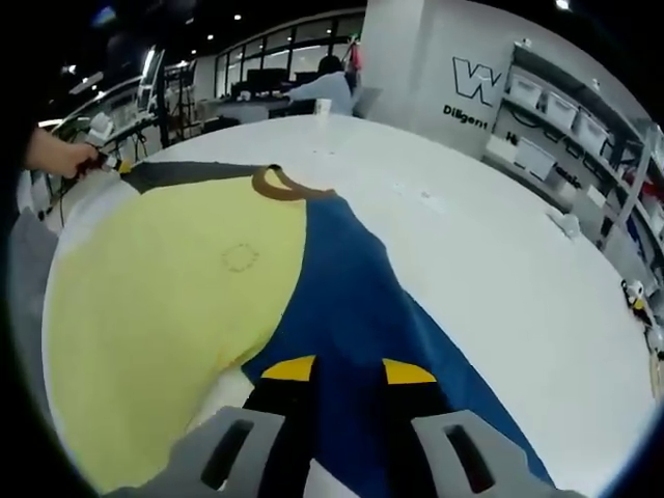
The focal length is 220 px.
**Question:** Is the point at 327,126 less than 0.3 m from the camera?
**Answer:** no

**Question:** Judge whether the point at 212,327 lies more than 0.2 m away from the camera.
**Answer:** no

**Question:** How far back from the lens is the point at 455,357? No need to be exact. Tell me briefly.
**Answer:** About 0.13 m.

**Question:** Find the depth of the point at 175,174. No need to be exact. Tell me briefly.
**Answer:** I'd say 0.30 m.

